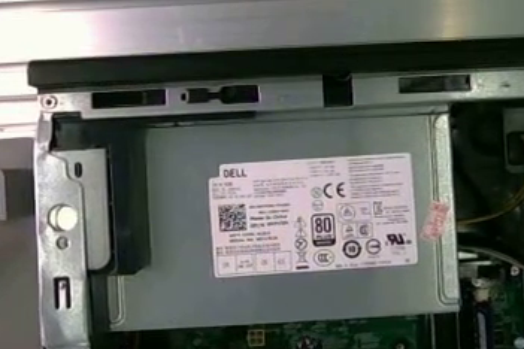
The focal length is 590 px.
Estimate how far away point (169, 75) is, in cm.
21.2
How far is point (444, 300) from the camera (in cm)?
22.3
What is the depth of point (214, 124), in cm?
22.3
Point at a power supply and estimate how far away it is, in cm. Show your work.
Location: (288, 217)
Edges: (273, 120), (284, 321)
Span in the image = √((284 − 273)² + (321 − 120)²) = 201 px
Real span ≈ 7.6 cm
Depth = focal length × real span ÷ span in the image = 590 × 7.6 ÷ 201 = 22.3 cm
